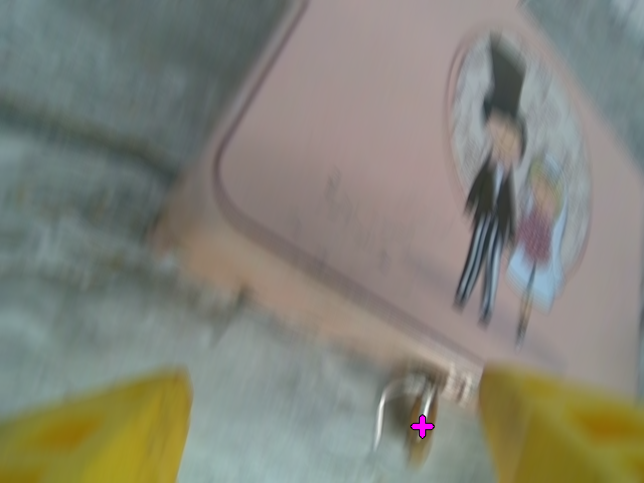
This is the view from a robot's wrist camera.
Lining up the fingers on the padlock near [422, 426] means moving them 0.049 metres right and 0.109 metres down.
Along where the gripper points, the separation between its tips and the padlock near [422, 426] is 0.080 metres.
